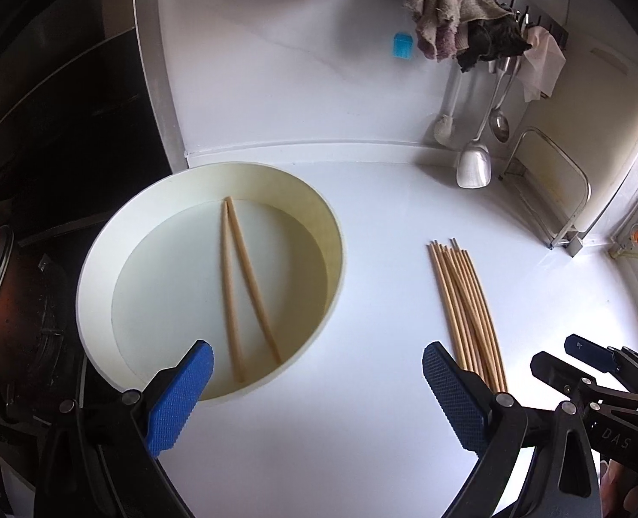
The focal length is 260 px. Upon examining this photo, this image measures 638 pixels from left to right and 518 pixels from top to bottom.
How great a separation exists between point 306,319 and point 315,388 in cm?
6.7

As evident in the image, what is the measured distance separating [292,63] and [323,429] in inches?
18.30

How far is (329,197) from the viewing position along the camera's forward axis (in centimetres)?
39.4

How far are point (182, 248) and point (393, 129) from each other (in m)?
0.403

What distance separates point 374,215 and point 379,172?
11.8 cm

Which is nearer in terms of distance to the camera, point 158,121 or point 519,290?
point 158,121

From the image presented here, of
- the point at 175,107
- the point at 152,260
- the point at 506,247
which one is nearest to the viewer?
the point at 152,260

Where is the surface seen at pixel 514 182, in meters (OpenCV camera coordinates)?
(0.436, -0.178, 0.454)

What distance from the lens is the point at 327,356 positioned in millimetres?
249

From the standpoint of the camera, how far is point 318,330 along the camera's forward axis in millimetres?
182

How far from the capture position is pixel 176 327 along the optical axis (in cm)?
23.1

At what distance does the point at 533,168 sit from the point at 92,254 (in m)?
0.761

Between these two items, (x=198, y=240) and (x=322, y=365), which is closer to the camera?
(x=322, y=365)

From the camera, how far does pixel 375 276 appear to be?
12.23 inches

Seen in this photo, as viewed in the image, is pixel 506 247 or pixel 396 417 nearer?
pixel 396 417

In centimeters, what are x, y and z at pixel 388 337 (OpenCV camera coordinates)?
(7.4, 8.3, 26.4)

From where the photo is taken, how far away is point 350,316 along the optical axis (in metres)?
0.277

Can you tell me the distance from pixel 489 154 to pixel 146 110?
65.0cm

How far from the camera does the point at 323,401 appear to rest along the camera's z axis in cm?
22.1

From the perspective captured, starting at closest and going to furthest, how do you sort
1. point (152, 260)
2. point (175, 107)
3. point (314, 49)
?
point (152, 260) → point (314, 49) → point (175, 107)

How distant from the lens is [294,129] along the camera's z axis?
411 mm

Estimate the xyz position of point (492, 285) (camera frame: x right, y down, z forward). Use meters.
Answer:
(0.244, 0.035, 0.312)

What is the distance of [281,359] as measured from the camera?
0.220 meters
